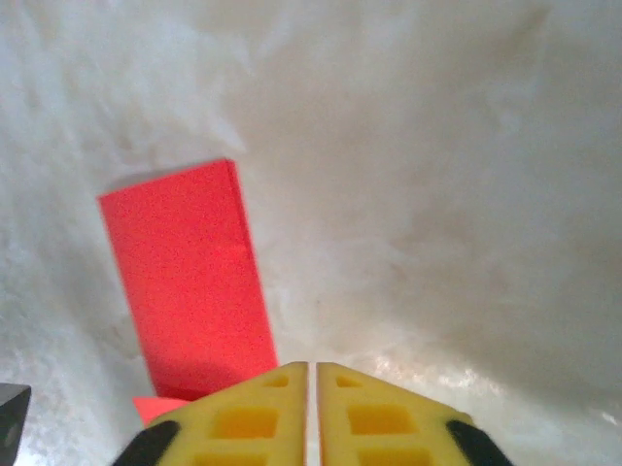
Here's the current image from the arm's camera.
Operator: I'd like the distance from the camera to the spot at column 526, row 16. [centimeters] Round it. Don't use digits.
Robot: seven centimetres
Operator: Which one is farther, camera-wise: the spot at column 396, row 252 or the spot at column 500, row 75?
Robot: the spot at column 396, row 252
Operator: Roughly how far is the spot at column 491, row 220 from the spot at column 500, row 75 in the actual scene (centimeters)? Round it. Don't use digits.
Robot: three centimetres
